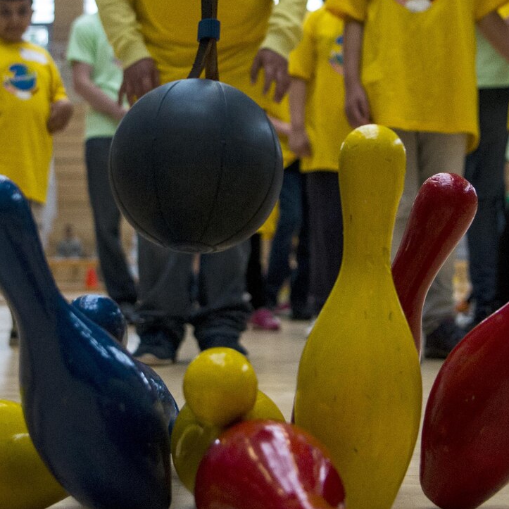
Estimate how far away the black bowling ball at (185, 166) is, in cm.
134.2
